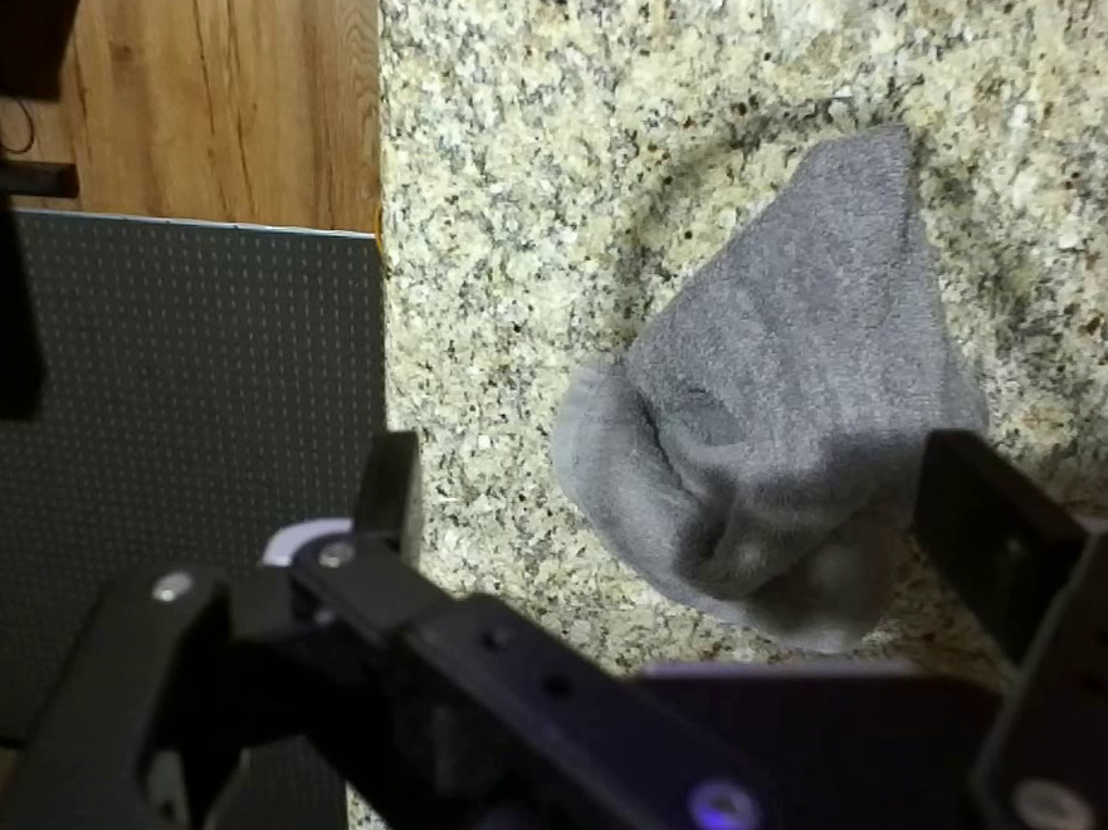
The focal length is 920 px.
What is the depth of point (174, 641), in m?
0.10
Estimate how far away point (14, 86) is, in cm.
146.8
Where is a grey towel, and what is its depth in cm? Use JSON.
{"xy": [800, 327], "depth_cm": 38.6}
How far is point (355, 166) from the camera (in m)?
1.45
